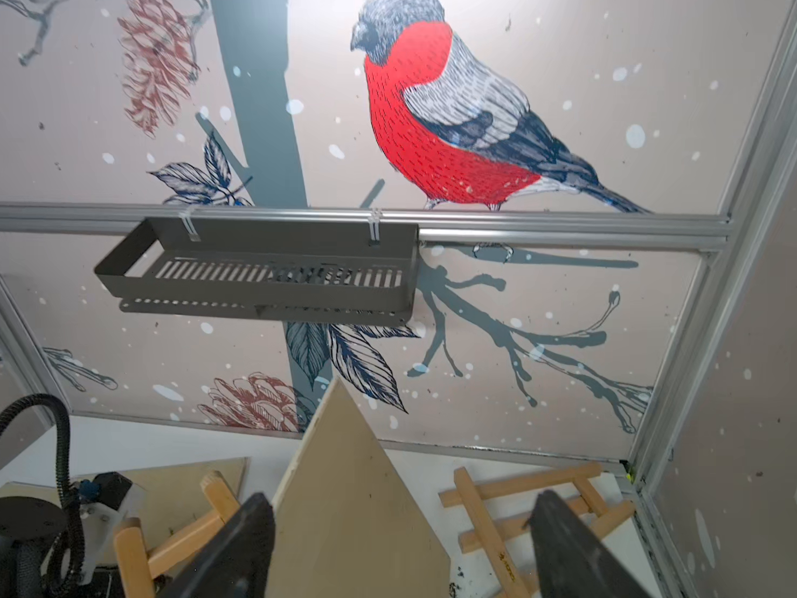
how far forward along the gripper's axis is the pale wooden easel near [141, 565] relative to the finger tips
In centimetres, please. 12.7 centimetres
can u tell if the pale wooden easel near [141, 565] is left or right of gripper Left
